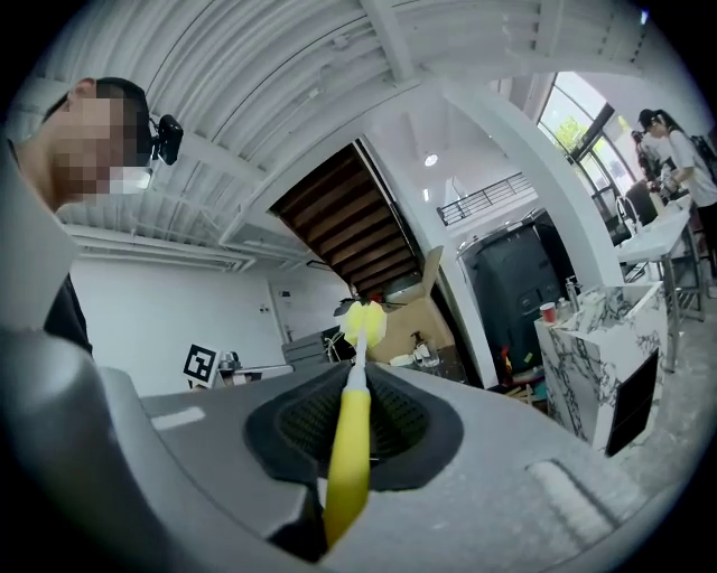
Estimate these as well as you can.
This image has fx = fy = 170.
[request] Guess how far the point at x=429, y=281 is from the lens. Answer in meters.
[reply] 0.851 meters
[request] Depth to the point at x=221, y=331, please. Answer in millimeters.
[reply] 1875 millimeters
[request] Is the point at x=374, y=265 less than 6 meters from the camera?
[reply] yes
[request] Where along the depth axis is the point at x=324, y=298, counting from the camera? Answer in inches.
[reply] 165.6 inches
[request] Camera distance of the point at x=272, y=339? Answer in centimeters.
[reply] 254.2 centimeters
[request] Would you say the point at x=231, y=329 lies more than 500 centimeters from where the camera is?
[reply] no
